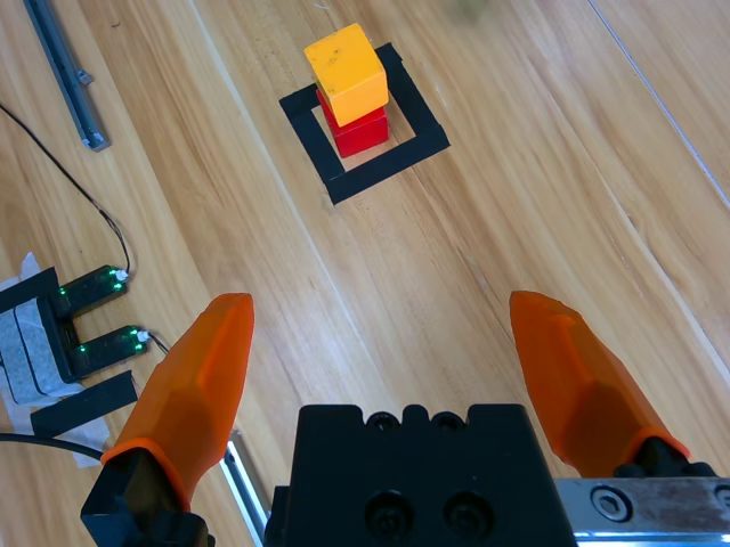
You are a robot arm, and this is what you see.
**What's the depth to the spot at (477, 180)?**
approx. 13.5 inches

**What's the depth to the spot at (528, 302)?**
approx. 5.3 inches

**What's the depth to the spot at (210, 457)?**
approx. 4.1 inches

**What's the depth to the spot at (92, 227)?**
approx. 14.4 inches

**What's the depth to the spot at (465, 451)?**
approx. 2.9 inches

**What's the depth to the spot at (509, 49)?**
approx. 13.9 inches

